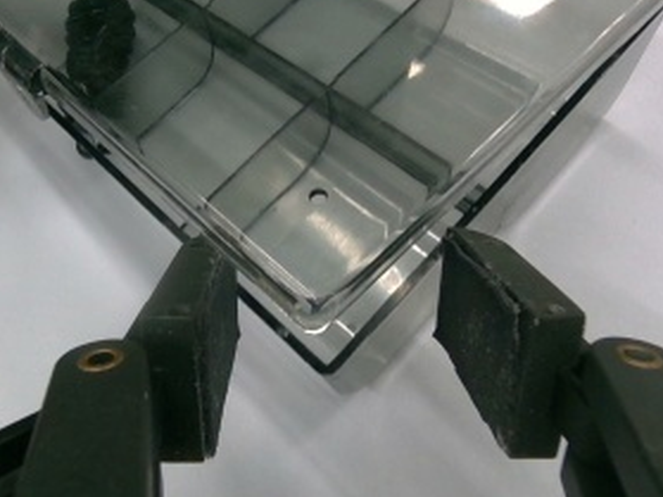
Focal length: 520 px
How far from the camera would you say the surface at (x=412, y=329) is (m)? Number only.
0.141

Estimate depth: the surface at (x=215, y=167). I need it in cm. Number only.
17.5

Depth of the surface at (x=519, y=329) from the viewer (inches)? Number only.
3.0

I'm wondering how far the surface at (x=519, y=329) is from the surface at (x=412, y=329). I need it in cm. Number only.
6.6

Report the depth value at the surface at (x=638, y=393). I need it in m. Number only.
0.063

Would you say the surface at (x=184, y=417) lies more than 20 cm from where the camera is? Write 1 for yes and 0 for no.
0

